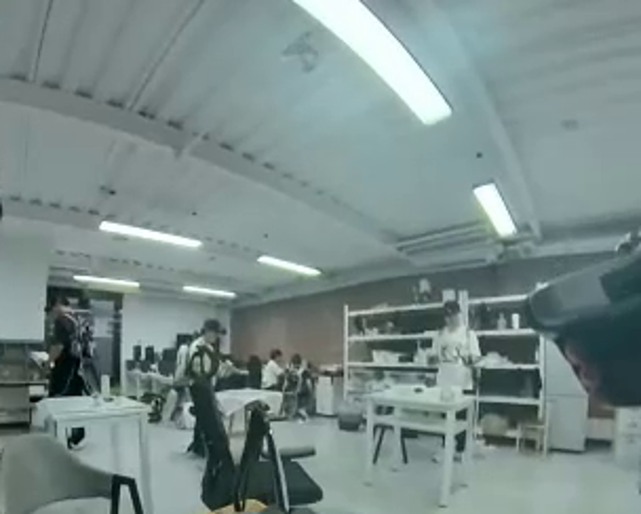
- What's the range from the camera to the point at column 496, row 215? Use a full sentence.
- The point at column 496, row 215 lies at roughly 9.9 feet from the camera.
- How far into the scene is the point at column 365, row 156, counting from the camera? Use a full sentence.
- The point at column 365, row 156 is at a depth of 9.6 feet.
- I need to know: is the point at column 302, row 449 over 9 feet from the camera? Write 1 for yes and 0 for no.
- 0
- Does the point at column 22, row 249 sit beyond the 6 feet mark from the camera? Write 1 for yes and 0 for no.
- 1
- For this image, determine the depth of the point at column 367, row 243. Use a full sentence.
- The z-distance from the camera to the point at column 367, row 243 is 15.8 feet.
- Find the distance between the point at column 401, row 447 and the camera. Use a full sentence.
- From the lens, the point at column 401, row 447 is about 8.9 feet away.
